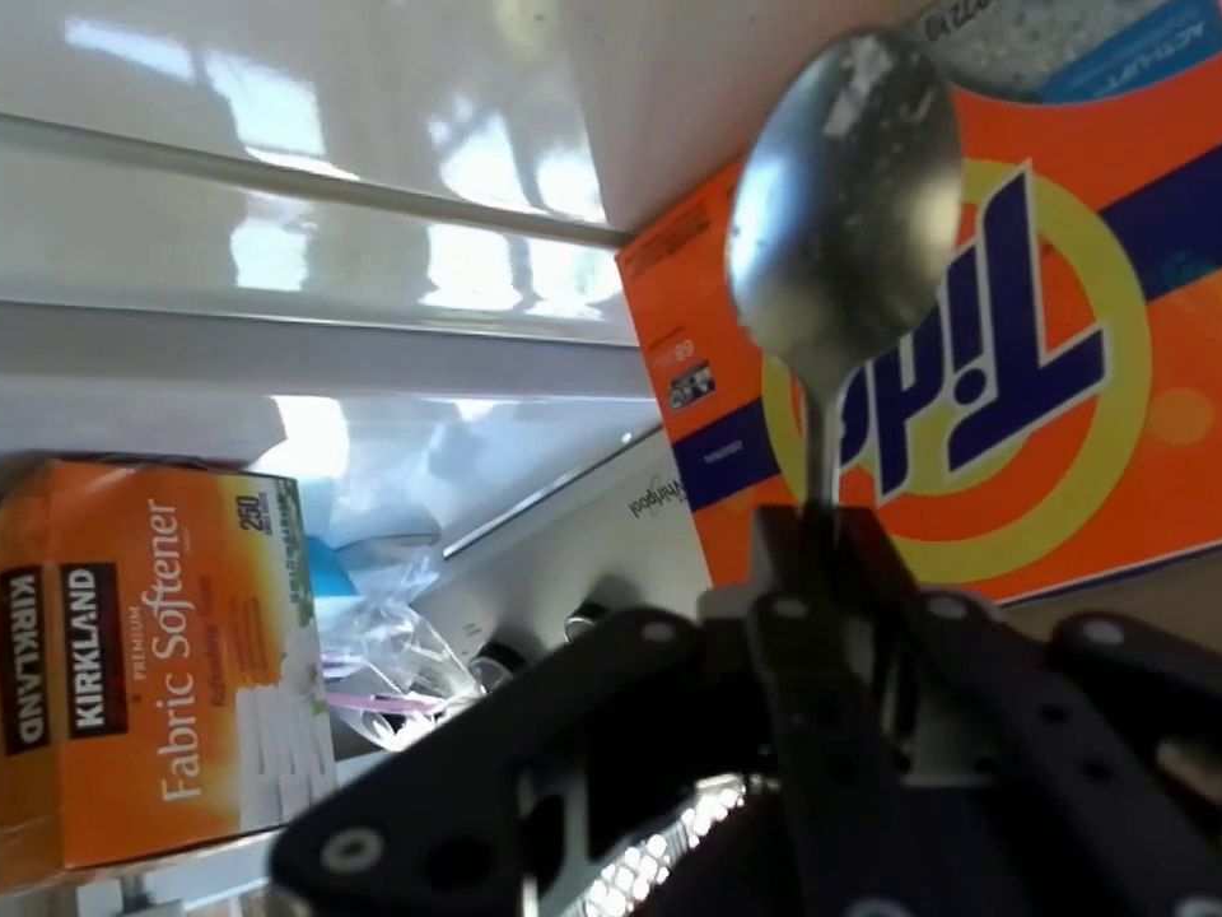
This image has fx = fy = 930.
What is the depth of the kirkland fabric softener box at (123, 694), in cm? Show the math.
Real size ≈ 18.5 cm
Opposite edges: (93, 461), (145, 860)
Size in pixels = √((145 − 93)² + (860 − 461)²) = 402 px
Depth = focal length × real size / size in pixels = 930 × 18.5 / 402 = 42.8 cm
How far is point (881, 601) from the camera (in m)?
0.136
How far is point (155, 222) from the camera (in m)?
0.301
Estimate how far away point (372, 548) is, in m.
0.749
